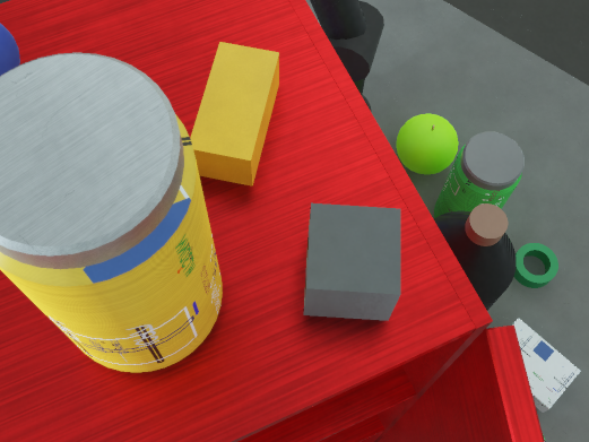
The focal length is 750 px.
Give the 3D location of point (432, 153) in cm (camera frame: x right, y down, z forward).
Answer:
(16.5, -8.1, 89.6)

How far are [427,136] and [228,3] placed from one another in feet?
1.675

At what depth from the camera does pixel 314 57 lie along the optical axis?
411 millimetres

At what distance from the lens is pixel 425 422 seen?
50.7 cm

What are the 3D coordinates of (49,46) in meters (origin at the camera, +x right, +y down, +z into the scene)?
(-0.136, -0.096, 0.411)

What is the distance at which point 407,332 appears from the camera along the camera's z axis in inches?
13.79

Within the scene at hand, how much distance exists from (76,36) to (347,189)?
17.5 centimetres

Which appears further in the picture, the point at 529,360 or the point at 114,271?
the point at 529,360

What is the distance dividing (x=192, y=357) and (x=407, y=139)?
612 millimetres

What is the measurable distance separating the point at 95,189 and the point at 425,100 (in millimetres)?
830

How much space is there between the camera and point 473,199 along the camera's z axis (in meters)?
0.811

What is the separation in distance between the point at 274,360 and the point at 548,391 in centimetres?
57.0

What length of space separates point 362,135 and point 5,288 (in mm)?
194

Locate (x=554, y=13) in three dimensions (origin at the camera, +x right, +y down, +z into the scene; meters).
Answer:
(0.760, -0.608, 2.194)

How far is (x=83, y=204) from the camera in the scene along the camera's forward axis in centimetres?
21.2

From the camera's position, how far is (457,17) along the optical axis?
1.052 m

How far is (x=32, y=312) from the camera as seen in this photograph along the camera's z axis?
351mm

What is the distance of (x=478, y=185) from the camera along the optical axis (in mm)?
788

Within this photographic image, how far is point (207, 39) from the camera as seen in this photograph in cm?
41.5
